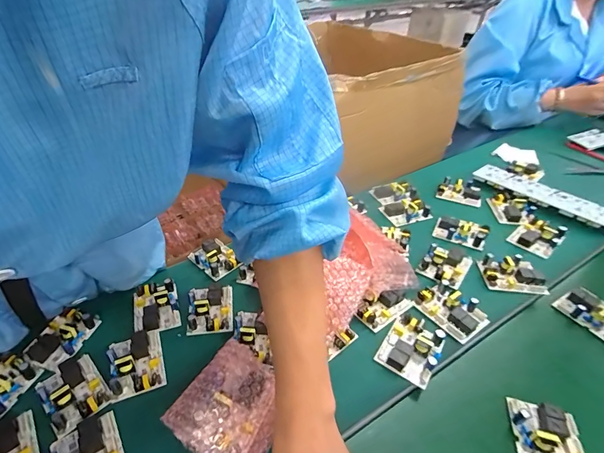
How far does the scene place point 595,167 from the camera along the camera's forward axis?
2.902 ft

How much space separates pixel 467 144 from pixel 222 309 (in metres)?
1.041

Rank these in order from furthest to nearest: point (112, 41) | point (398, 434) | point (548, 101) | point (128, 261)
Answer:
point (548, 101)
point (128, 261)
point (398, 434)
point (112, 41)

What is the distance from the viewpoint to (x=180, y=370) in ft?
1.363

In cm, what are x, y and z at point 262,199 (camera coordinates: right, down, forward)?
(-3.5, -2.3, 29.0)

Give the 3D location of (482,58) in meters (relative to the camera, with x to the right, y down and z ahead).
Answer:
(0.521, -0.493, 1.073)

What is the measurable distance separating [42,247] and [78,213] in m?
0.048

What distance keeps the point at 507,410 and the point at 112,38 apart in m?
0.529

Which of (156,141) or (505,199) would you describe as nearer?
(156,141)

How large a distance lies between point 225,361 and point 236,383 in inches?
1.13

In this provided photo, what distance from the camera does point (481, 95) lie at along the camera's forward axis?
108.4 centimetres

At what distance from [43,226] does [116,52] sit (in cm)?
14.4

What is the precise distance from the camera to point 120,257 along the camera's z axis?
42.0 cm

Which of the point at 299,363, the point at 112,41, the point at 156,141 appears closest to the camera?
the point at 112,41

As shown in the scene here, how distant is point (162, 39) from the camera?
193 millimetres

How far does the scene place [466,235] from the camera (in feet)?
2.099

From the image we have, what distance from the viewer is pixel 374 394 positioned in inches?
16.57

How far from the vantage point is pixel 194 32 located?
0.197 m

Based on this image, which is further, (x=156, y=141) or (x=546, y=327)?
(x=546, y=327)

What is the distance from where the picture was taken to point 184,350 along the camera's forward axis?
0.437 meters

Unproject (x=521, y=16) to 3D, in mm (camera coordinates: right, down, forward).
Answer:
(609, -593, 1042)

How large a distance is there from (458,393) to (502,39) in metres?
0.996

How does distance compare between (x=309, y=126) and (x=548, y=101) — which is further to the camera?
(x=548, y=101)
